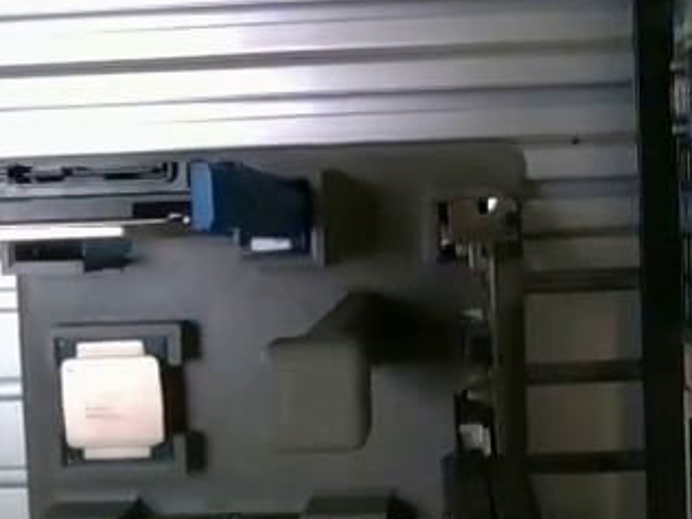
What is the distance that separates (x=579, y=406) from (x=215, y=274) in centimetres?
16.6

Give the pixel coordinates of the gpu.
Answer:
(487, 364)

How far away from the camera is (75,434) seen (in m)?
0.371

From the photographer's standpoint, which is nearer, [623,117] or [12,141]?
[623,117]

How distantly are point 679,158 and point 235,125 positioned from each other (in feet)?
0.613

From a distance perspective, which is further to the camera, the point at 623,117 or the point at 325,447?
the point at 623,117

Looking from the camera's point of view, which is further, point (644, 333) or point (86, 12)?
point (86, 12)

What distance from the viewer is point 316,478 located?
0.375 meters

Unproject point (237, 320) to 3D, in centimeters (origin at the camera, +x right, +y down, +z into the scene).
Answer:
(-4.6, 2.6, 37.6)

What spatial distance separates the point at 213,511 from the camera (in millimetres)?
382

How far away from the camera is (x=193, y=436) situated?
0.380 meters

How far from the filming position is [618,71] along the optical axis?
0.356 meters

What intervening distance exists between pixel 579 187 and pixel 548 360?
0.076 meters

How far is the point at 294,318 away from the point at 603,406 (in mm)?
138

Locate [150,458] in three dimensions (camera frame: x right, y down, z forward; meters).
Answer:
(-0.082, 0.084, 0.373)

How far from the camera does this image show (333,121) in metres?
0.372

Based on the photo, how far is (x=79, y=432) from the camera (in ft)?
1.215

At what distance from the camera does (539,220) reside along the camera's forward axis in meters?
0.364
